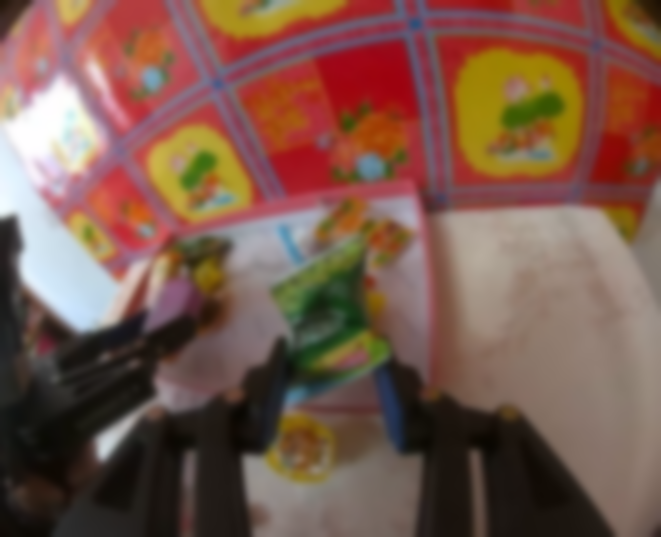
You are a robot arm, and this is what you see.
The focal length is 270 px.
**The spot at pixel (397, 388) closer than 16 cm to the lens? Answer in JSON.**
{"answer": true}

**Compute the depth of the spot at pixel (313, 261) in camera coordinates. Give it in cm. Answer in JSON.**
{"answer_cm": 12.3}

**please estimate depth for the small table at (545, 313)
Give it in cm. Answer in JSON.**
{"answer_cm": 12.8}

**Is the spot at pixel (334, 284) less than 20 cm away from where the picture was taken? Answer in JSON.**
{"answer": true}

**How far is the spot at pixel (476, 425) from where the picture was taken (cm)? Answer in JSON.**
{"answer_cm": 6.2}

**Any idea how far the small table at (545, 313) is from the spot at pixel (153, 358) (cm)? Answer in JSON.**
{"answer_cm": 23.5}

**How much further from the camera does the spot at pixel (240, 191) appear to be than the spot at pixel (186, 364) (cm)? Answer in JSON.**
{"answer_cm": 5.1}

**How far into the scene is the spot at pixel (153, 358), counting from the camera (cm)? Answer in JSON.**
{"answer_cm": 12.3}

